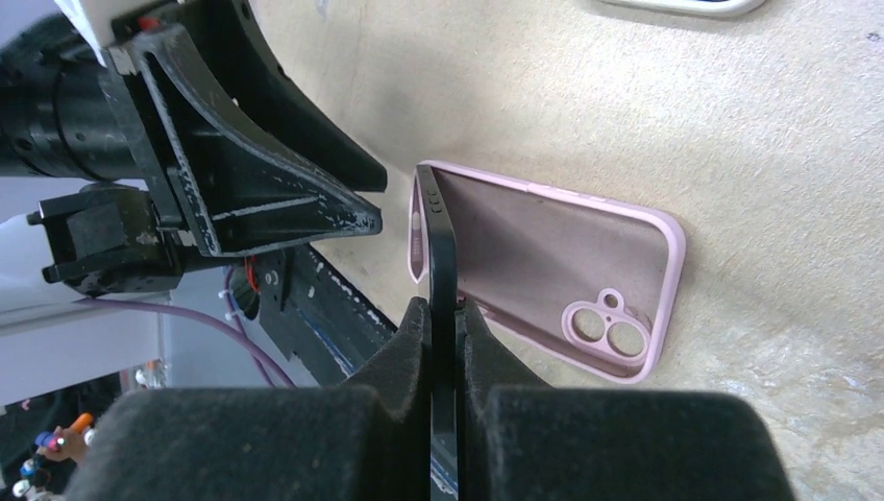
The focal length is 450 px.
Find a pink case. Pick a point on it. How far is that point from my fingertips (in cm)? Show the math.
Where the fingertips would meet: pixel (445, 304), depth ≈ 15.0 cm
Pink case: pixel (569, 253), depth ≈ 21.1 cm
Forward = object depth − fingertip depth = 21.1 − 15.0 = 6.1 cm
Right of the fingertips ≈ 5.7 cm
Down from the fingertips ≈ -1.7 cm
Total distance = √(forward² + right² + down²) = √(6.1² + 5.7² + (-1.7)²) = 8.5 cm
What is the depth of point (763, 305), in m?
0.160
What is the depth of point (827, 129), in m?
0.139
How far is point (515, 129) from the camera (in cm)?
21.9
